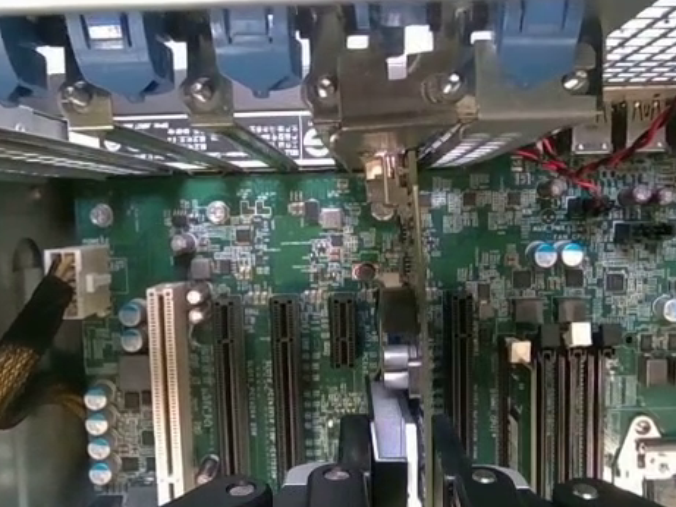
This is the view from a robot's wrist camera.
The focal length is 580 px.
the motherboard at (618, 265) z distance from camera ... 20.2 cm
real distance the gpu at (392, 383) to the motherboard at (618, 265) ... 10.6 cm
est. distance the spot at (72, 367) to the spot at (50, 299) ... 5.4 cm
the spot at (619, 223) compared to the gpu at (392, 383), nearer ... the gpu at (392, 383)
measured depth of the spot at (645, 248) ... 20.1 cm
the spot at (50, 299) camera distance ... 16.2 cm
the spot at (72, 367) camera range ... 20.6 cm
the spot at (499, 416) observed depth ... 20.7 cm
